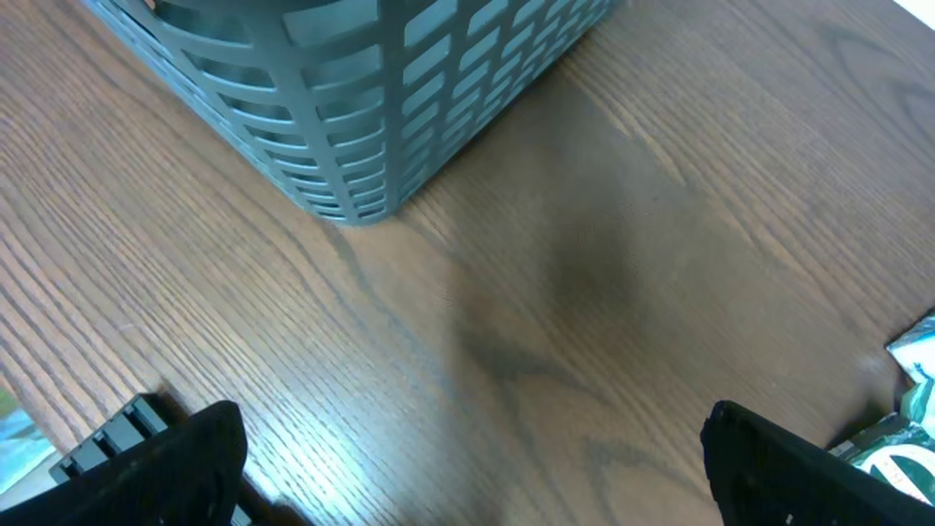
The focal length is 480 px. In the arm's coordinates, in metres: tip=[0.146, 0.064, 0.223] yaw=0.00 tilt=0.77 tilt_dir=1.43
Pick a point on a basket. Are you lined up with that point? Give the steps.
Basket: at (345, 88)
Spot straight below the gripper: (422, 418)
Error right in the image: about -0.037 m
Error up in the image: about 0.106 m
Image right, in the arm's axes = (cos(yaw), sin(yaw)) = (cos(0.00), sin(0.00)) = (1.000, 0.000)
Image up, in the arm's axes = (-sin(yaw), cos(yaw)) = (0.000, 1.000)
Move = error right * image right + error up * image up = -0.037 * (1.000, 0.000) + 0.106 * (0.000, 1.000) = (-0.037, 0.106) m
Goal = tip + move = (0.146, 0.064) + (-0.037, 0.106) = (0.109, 0.170) m
Distance to move = sqrt((-0.037)^2 + 0.106^2) = 0.112 m
Lined up (within 0.02 m)? 0.112 >= 0.02, so no
